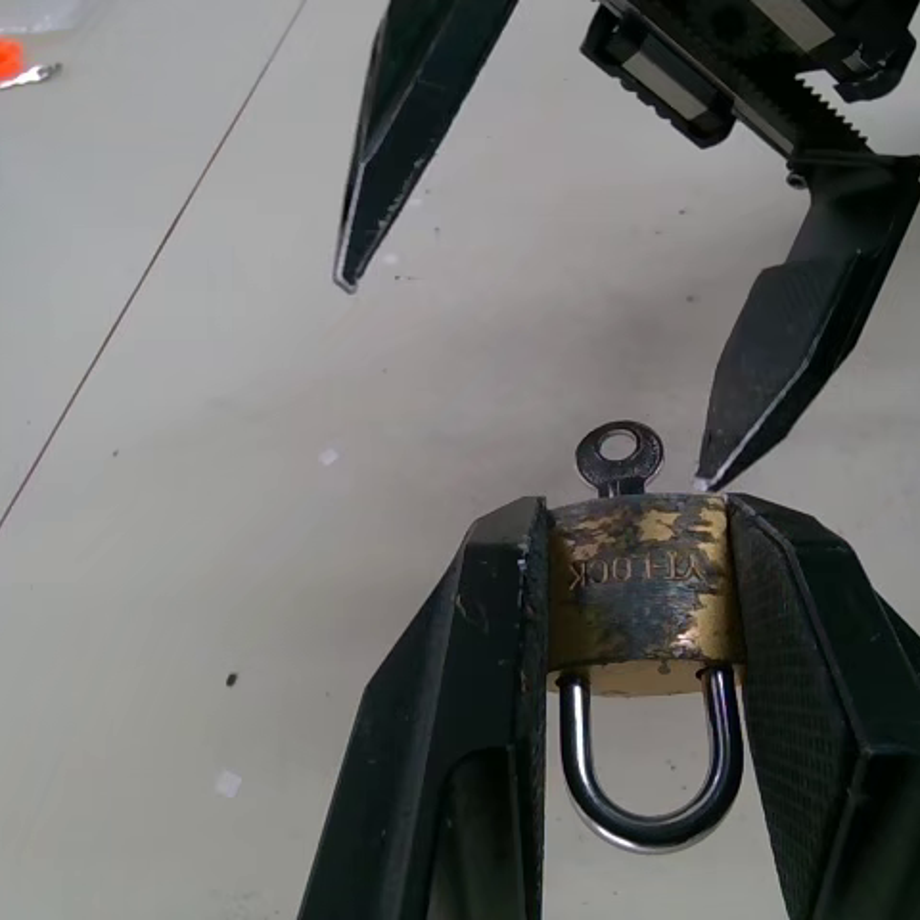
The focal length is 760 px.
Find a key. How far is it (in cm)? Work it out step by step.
Position in the image: (620, 460)
Endpoints: (578, 463), (663, 452)
Span in pixels = √((663 - 578)² + (463 - 452)²) = 86 px
Actual span ≈ 1.2 cm
Distance = focal length · actual span / span in pixels = 760 · 1.2 / 86 = 10.6 cm
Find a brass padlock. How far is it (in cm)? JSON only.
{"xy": [639, 600], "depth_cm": 8.8}
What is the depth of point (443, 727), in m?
0.06
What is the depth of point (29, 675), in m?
0.19
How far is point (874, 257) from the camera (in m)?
0.13
